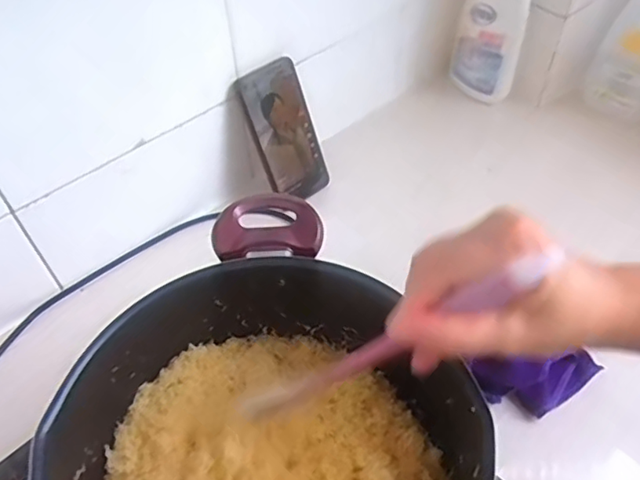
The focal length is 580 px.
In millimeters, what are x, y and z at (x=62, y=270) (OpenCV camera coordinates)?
(-268, 31, 604)

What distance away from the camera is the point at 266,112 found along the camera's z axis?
64.2 centimetres

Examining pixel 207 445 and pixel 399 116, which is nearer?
pixel 207 445

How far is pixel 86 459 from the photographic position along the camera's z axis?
1.241 ft

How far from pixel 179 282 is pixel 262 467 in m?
0.136

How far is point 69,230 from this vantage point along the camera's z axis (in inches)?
22.94

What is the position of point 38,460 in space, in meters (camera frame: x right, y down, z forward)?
(-0.155, 0.122, 0.321)

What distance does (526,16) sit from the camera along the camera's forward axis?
2.390ft

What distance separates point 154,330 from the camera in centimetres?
41.2

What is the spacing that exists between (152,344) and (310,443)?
0.434 feet

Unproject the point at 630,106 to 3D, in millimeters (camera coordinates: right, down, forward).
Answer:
(413, -178, 772)

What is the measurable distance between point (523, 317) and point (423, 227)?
500 mm

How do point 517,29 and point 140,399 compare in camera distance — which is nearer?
point 140,399

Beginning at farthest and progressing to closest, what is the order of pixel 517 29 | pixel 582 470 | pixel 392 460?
pixel 582 470
pixel 517 29
pixel 392 460

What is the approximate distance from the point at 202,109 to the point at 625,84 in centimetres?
54.2

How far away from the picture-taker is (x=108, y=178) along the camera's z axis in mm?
580

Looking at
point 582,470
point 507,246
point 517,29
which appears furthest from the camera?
point 582,470

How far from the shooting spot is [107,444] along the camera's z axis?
0.405 meters

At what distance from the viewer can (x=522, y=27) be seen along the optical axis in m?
0.734

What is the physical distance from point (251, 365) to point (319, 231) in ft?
0.382

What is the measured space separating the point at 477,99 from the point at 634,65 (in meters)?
0.197

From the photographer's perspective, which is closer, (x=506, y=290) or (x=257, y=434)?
(x=506, y=290)

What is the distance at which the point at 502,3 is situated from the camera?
0.737 metres
